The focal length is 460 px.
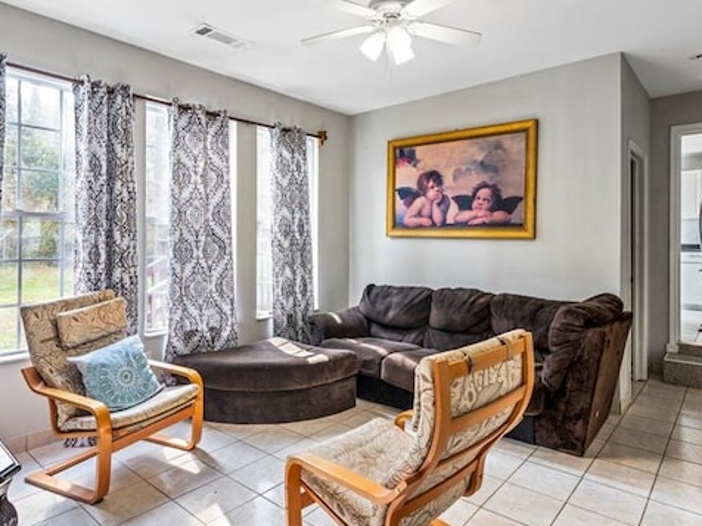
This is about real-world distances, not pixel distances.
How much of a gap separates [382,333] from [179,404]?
2.12 meters

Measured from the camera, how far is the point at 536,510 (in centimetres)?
224

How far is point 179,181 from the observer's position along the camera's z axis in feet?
11.7

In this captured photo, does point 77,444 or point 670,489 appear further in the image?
point 77,444

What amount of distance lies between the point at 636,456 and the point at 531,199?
1979 millimetres

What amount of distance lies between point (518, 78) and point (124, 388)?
3.71 m

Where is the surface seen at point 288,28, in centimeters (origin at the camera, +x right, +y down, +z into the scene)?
(-41, -157, 304)

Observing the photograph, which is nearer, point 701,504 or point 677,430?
point 701,504

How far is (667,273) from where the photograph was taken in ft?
14.5

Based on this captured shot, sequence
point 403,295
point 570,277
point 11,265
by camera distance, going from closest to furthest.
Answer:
point 11,265
point 570,277
point 403,295

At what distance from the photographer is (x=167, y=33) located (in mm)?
3145

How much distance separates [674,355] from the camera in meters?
4.38

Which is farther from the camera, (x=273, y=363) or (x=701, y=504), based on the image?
(x=273, y=363)

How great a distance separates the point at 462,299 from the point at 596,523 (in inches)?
79.6

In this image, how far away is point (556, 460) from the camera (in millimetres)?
2770

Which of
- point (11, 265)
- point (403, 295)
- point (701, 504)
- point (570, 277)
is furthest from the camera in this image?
point (403, 295)

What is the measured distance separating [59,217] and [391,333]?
9.19 feet

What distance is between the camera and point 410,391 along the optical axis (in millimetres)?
3430

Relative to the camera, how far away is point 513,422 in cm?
171

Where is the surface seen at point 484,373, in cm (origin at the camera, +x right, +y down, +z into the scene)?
(43, 35, 146)

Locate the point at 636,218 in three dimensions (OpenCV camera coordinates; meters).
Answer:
(2.65, -0.41, 4.15)

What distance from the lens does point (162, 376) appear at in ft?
11.6

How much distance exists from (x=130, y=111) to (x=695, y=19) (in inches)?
149
